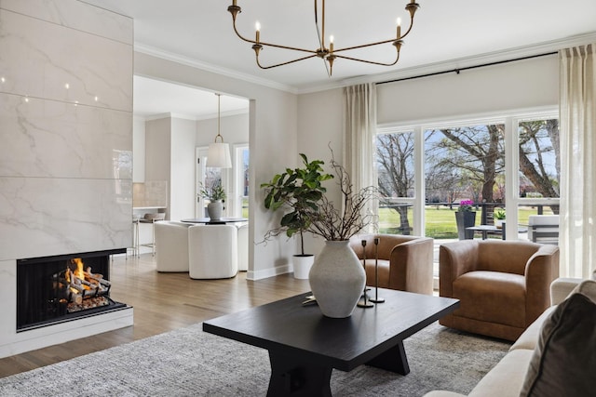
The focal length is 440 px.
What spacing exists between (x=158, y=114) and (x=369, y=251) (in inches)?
227

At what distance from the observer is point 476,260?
4.12 metres

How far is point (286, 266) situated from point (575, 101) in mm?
4148

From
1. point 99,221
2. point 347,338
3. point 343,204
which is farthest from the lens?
point 343,204

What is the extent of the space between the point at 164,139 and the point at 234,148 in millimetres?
1482

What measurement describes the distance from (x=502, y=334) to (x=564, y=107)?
2492 mm

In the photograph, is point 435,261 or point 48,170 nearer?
point 48,170

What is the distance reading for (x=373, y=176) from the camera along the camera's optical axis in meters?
5.91

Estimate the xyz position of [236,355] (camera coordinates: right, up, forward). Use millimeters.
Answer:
(-442, -1122, 3131)

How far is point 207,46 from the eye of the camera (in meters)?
4.69

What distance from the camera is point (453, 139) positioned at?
5449 mm

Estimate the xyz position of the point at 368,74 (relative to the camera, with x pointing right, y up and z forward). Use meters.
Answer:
(0.94, 1.66, 5.90)

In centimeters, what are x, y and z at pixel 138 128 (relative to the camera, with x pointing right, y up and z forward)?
(-327, 143, 900)

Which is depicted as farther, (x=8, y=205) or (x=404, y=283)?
(x=404, y=283)

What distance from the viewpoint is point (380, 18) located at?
156 inches

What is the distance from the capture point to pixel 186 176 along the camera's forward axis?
901cm

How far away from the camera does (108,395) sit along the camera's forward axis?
2502 millimetres

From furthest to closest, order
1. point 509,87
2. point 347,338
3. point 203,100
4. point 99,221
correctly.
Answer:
point 203,100, point 509,87, point 99,221, point 347,338

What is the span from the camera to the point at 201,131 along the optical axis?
29.8ft

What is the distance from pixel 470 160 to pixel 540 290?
2424 mm

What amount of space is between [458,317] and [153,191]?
690 cm

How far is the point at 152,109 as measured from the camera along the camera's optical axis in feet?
27.1

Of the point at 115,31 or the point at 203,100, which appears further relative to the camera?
the point at 203,100
